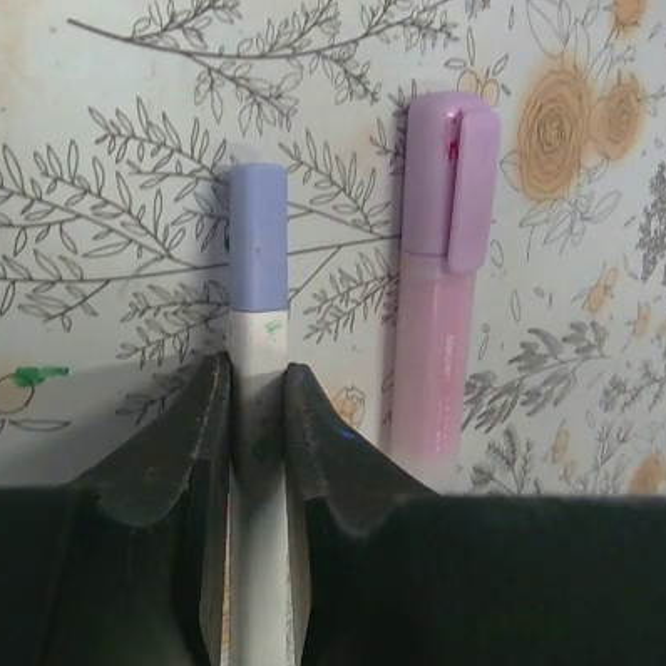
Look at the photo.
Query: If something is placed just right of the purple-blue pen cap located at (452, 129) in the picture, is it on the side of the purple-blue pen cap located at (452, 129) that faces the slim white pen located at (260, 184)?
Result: no
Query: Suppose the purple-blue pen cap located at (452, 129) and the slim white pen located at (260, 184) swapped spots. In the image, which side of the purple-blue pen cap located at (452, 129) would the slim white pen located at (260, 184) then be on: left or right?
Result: right
